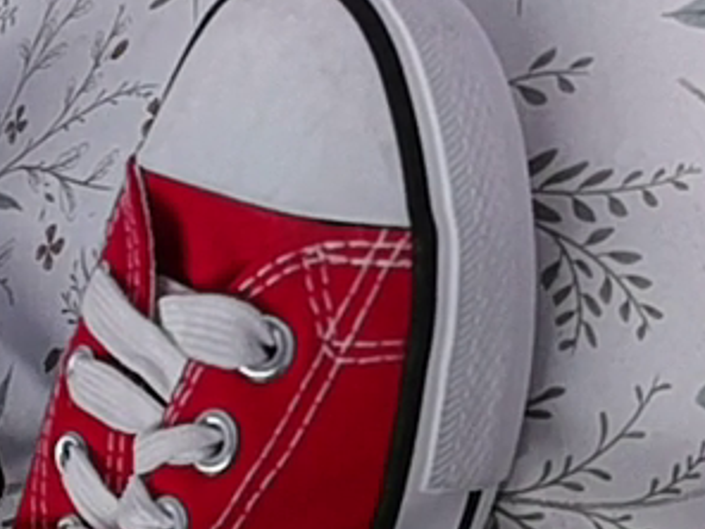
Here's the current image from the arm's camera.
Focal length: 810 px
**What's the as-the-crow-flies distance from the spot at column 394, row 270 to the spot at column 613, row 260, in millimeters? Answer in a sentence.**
The real-world distance between the spot at column 394, row 270 and the spot at column 613, row 260 is approximately 44 mm.

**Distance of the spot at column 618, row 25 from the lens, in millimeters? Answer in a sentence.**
The spot at column 618, row 25 is at a depth of 147 mm.

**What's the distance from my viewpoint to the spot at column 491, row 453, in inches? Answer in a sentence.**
The spot at column 491, row 453 sits 4.9 in from the camera.

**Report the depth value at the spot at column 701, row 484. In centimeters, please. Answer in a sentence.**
In camera coordinates, the spot at column 701, row 484 has a depth of 11.8 cm.

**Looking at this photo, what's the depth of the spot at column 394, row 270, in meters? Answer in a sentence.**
From the lens, the spot at column 394, row 270 is about 0.118 m away.

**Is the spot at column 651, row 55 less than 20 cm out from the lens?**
Yes

